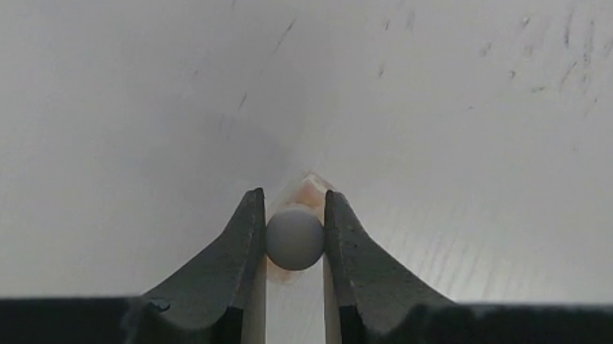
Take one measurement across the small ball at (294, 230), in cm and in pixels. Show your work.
Physical size ≈ 1.5 cm
Opposite edges: (294, 205), (294, 269)
Size in the image = 269 - 205 = 64 px
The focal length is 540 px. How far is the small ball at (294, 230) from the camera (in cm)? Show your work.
Distance = focal length * physical size / size in the image = 540 * 1.5 / 64 = 12.7 cm
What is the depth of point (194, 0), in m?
0.245
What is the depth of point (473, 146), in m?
0.236
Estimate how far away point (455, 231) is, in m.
0.233
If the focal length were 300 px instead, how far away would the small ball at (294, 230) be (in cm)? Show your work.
Distance = focal length * physical size / size in the image = 300 * 1.5 / 64 = 7.0 cm
